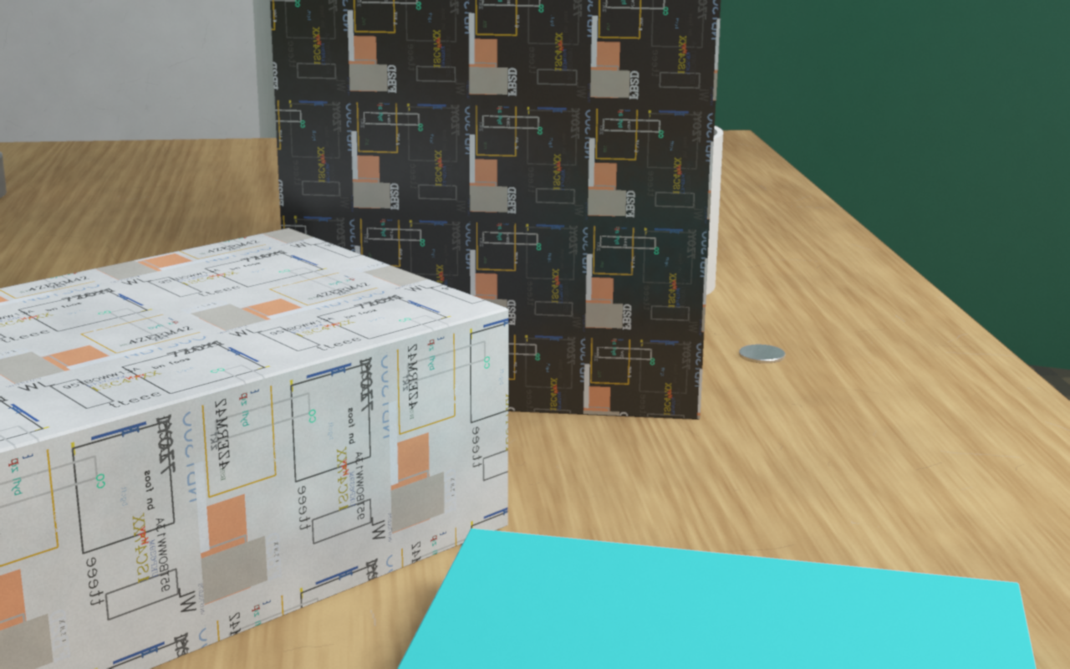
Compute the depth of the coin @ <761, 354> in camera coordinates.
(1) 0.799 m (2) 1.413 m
(1) 0.799 m
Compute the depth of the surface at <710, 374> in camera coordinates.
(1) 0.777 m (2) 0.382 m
(1) 0.777 m
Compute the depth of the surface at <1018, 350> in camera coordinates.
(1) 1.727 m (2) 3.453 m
(2) 3.453 m
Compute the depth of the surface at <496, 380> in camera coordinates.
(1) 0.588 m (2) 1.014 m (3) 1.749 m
(1) 0.588 m
